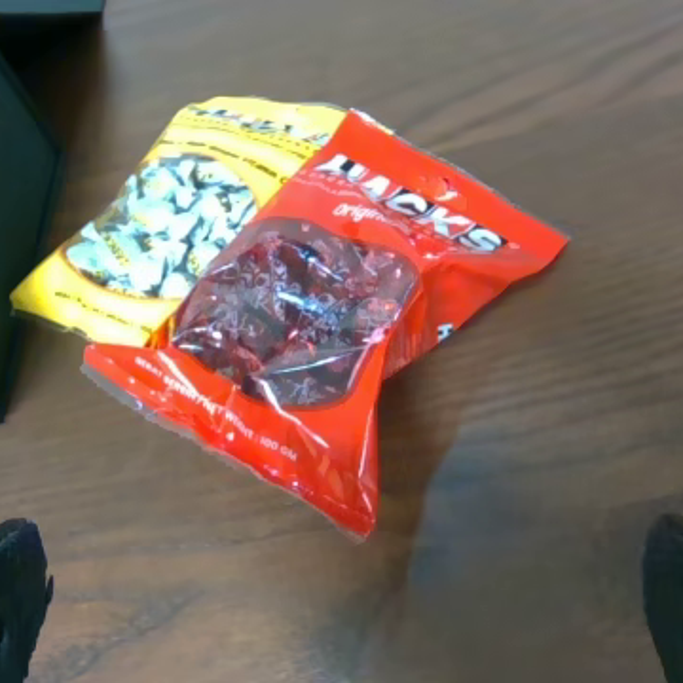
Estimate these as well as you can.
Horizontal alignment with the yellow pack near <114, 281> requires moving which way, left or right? left
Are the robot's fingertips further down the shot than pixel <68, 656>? no
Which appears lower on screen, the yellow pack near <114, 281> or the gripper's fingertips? the gripper's fingertips
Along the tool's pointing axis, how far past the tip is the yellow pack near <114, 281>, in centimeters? approximately 16.9 centimeters
